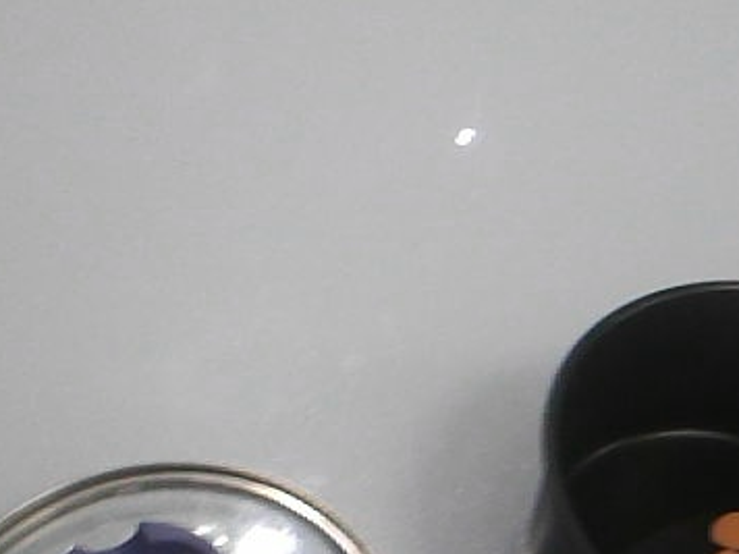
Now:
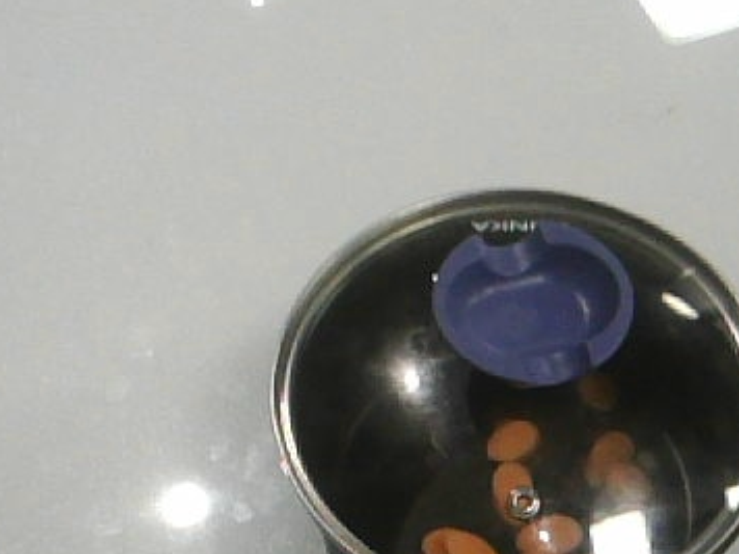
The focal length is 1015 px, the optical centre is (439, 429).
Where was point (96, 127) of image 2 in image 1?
[396, 126]
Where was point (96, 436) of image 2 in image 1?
[326, 397]
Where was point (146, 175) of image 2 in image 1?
[431, 179]
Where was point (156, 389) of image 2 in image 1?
[394, 371]
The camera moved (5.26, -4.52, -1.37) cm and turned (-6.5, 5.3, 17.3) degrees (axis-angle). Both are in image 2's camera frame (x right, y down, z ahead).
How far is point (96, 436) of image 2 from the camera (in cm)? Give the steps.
Match in image 1: (326, 397)
Lens distortion: small
With the camera's turn undone = (326, 397) rotated by (6.5, -5.3, -17.3) degrees = (208, 332)
Disparity in x = 208 - 96 = 112 px
Pixels from centre = 208 - 439 = -231 px
Depth = (focal length * move right - pixels from centre * move ahead) / disparity = (1015 * 5.26 - (-231) * (-1.37)) / 112 = (5338.9 - 316.47) / 112 = 5022.43 / 112 = 44.8 cm
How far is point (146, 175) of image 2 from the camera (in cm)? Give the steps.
Match in image 1: (431, 179)
Lens distortion: small
With the camera's turn undone = (431, 179) rotated by (6.5, -5.3, -17.3) degrees = (241, 81)
Disparity in x = 241 - 146 = 95 px
Pixels from centre = 241 - 439 = -198 px
Depth = (focal length * move right - pixels from centre * move ahead) / disparity = (1015 * 5.26 - (-198) * (-1.37)) / 95 = (5338.9 - 271.26) / 95 = 5067.64 / 95 = 53.3 cm
